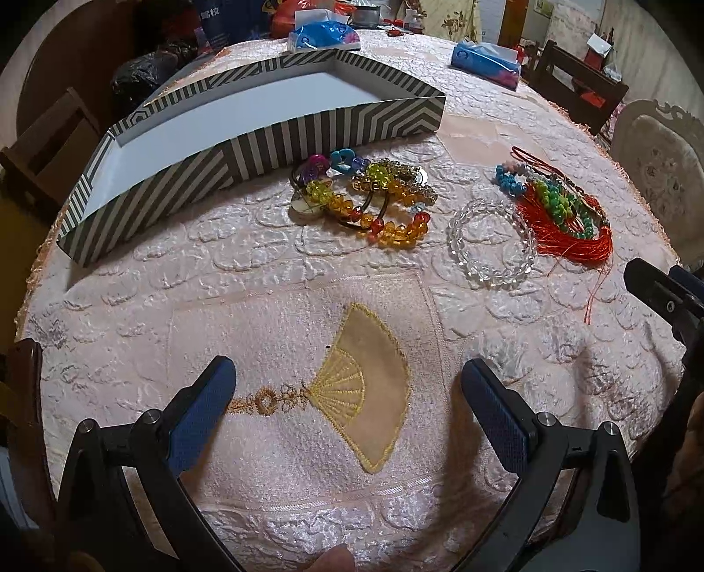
What is the direct line distance between the striped box seen at [247, 152] and the pink tablecloth seen at [264, 282]? -> Approximately 3.5 inches.
Let me check the distance from the spot at pixel [436, 324] to the spot at pixel [562, 248]. -> Approximately 4.7 inches.
Between the spot at pixel [200, 357] and the spot at pixel [230, 152], what's the distance? -> Approximately 4.8 inches.
is the pink tablecloth seen at [264, 282] further away than 3 inches from cam
(yes/no) -> Yes.
Give me the depth of the striped box seen at [247, 152]. -> Approximately 5.9 inches.
What's the extra depth of the spot at pixel [544, 191] beyond the spot at pixel [200, 357]? -> Approximately 1.6 inches.
Range to the spot at pixel [436, 324]? -> Approximately 4.8 inches.
